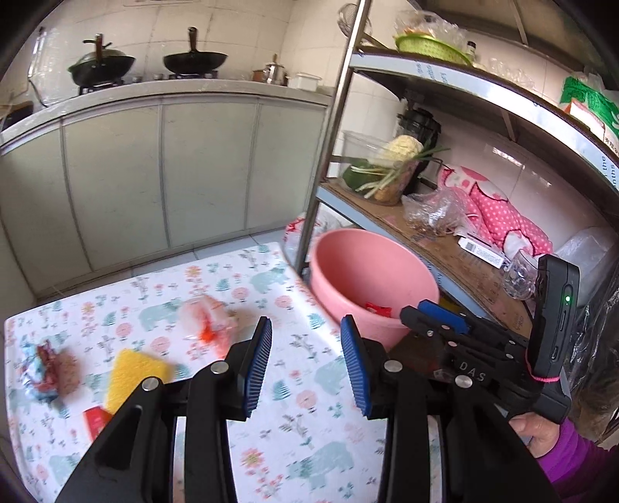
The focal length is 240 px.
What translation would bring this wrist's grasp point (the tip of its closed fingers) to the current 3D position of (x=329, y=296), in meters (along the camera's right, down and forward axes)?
(0.027, 0.010, 0.185)

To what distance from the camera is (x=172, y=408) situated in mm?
59

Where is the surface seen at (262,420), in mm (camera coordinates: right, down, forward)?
(-47, 157, 198)

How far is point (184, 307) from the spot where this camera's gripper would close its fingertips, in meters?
0.155

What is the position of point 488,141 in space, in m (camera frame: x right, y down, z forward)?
(0.585, -0.397, 0.534)

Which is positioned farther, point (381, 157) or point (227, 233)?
point (227, 233)

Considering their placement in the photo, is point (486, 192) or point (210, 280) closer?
point (210, 280)

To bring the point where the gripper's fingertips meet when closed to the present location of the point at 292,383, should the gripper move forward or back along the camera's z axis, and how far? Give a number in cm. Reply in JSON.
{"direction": "forward", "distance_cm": 10.8}

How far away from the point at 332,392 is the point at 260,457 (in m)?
0.107

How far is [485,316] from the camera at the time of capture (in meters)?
0.368

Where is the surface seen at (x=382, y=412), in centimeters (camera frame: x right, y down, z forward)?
(2.3, 4.7, 6.3)

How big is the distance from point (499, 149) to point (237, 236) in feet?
3.968

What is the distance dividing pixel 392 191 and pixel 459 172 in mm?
287

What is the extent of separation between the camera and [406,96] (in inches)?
25.53

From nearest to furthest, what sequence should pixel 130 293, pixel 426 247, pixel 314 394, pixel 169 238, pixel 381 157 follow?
pixel 314 394
pixel 130 293
pixel 426 247
pixel 381 157
pixel 169 238

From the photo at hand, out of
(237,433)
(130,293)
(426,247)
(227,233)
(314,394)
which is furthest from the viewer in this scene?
(227,233)

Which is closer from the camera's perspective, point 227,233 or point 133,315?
point 133,315

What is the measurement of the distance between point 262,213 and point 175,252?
1.592 feet

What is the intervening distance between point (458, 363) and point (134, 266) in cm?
119.1

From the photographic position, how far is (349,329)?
0.108 metres

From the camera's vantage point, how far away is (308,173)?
121.4 cm

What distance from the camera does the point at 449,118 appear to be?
610 mm

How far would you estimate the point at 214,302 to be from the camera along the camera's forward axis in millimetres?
244

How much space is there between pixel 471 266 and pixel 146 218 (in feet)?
3.626

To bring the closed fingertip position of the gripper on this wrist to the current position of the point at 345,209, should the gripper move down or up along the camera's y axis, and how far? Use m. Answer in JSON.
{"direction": "up", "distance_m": 0.176}

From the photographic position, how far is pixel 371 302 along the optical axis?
517 mm

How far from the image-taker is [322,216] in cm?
114.9
